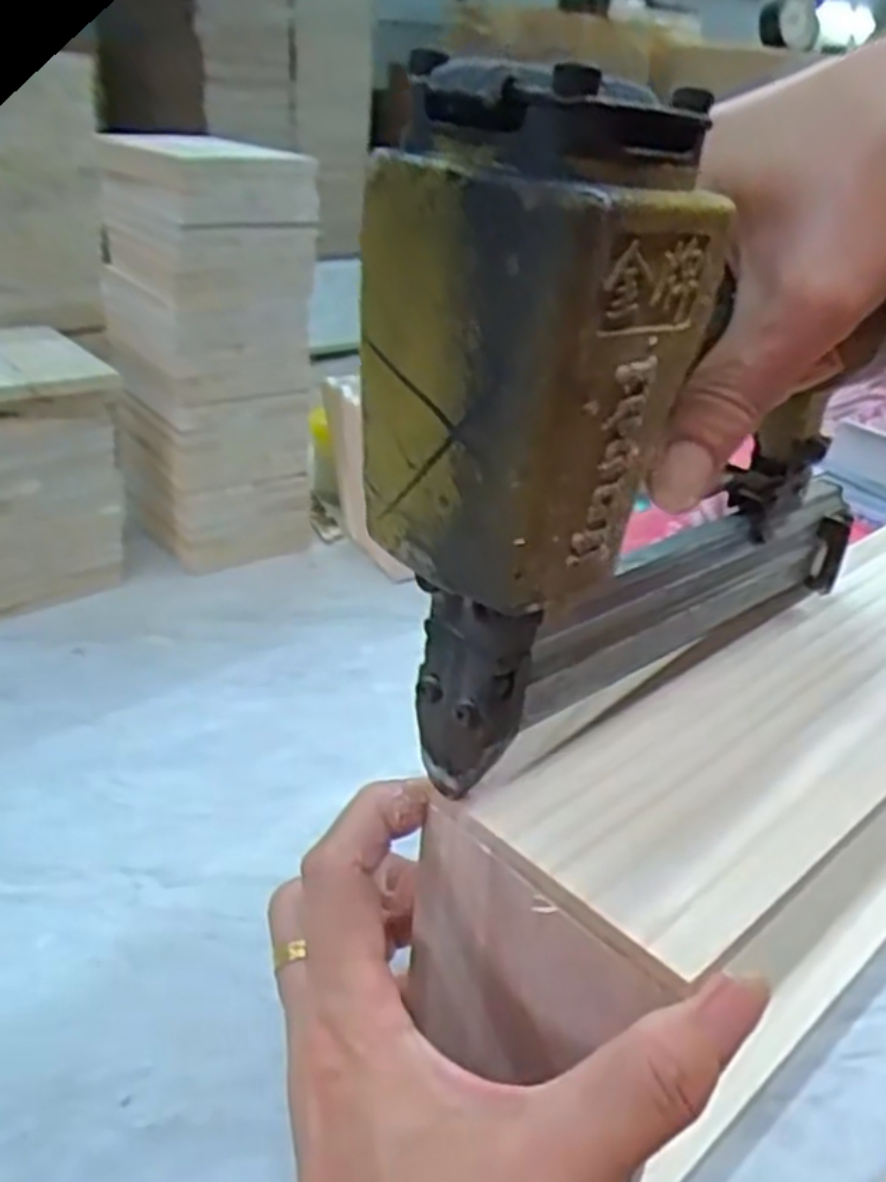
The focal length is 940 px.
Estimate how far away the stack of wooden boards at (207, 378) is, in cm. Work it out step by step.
Edge pixels: (207, 135), (207, 571)
Actual span ≈ 28.1 cm
Span in the image = 571 − 135 = 436 px
Distance from the camera = focal length × actual span ÷ span in the image = 940 × 28.1 ÷ 436 = 60.6 cm
